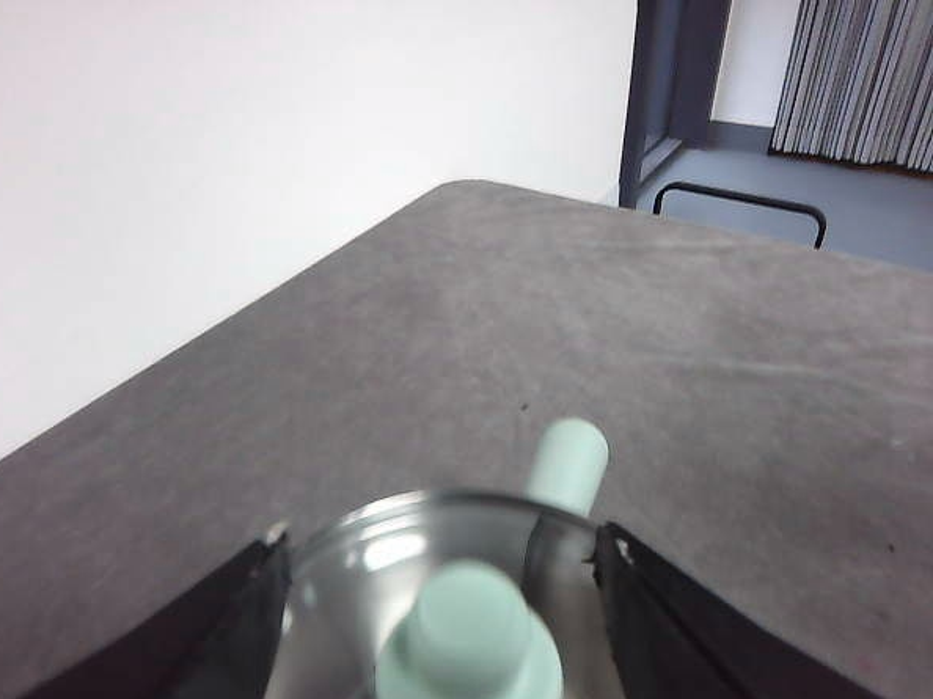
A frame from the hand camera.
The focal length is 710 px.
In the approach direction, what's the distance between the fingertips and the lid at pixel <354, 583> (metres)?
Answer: Around 0.113 metres.
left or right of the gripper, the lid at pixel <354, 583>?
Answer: Left.
